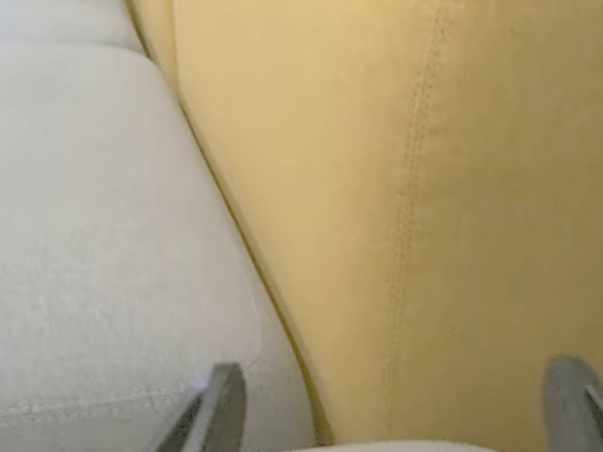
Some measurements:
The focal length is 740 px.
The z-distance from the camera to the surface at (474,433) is 53.2 cm.
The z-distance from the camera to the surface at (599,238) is 48.6 cm.
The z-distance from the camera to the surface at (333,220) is 54.0 cm.
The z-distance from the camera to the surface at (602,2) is 42.9 cm.
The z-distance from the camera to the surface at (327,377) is 57.1 cm.
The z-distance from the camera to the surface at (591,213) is 47.7 cm.
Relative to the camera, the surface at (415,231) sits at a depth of 47.4 cm.
